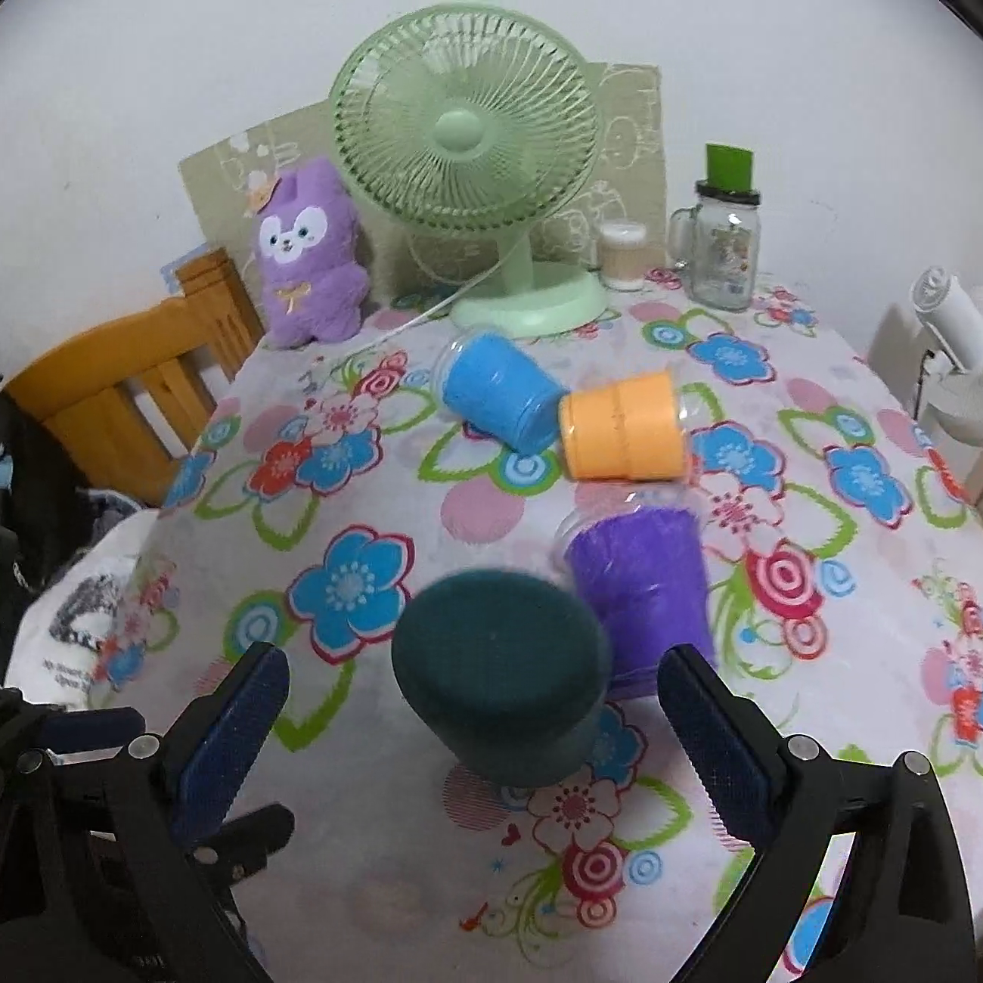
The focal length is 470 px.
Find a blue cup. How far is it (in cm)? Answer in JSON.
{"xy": [499, 394], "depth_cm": 29.5}
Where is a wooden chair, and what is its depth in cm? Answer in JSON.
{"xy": [104, 357], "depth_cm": 54.0}
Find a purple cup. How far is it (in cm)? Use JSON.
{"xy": [639, 598], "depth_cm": 17.7}
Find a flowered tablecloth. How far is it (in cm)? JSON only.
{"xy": [854, 681], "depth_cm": 17.6}
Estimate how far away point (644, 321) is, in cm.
42.4
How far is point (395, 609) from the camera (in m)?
0.262
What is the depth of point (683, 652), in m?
0.099
